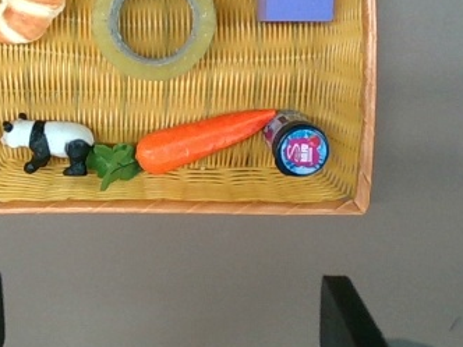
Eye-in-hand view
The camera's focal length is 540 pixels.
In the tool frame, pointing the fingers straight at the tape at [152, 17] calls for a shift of 1.3 inches to the left and 4.5 inches up.
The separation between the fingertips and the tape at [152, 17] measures 16.0 inches.
